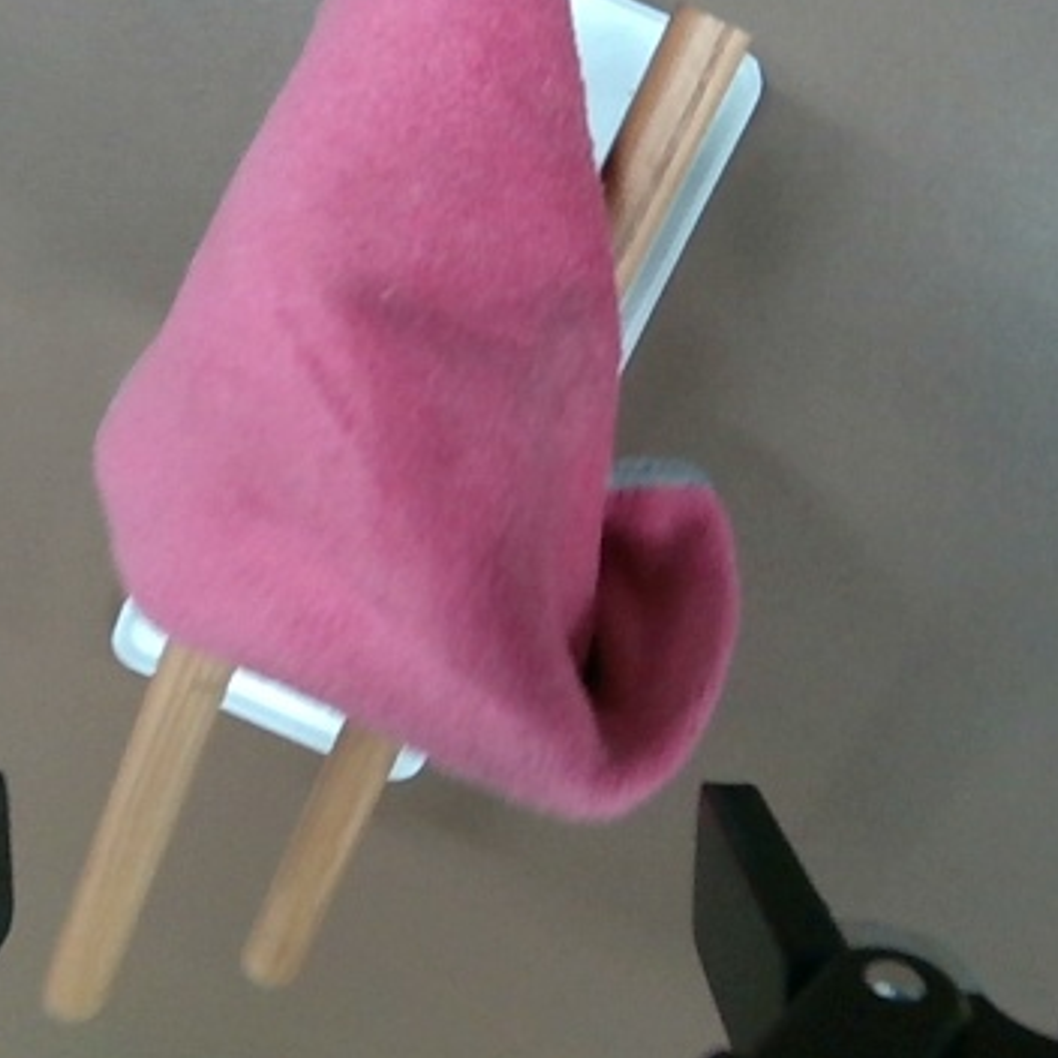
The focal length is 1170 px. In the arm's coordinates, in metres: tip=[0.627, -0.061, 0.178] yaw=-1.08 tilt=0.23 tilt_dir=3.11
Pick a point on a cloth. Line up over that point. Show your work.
Cloth: pixel (407, 455)
Going straight down, the gripper lands at: (384, 746)
Gap right in the picture: about 0.004 m
Gap up in the picture: about 0.048 m
Picture right, in the arm's axes = (cos(yaw), sin(yaw)) = (cos(-1.08), sin(-1.08)) = (0.471, -0.882)
Picture up, in the arm's axes = (-sin(yaw), cos(yaw)) = (0.882, 0.471)
Move = gap right * picture right + gap up * picture up = 0.004 * (0.471, -0.882) + 0.048 * (0.882, 0.471) = (0.044, 0.019) m
Goal = tip + move = (0.627, -0.061) + (0.044, 0.019) = (0.671, -0.042) m
Distance to move = sqrt(0.044^2 + 0.019^2) = 0.048 m
Lined up before the move (within 0.02 m)? 0.048 >= 0.02, so no
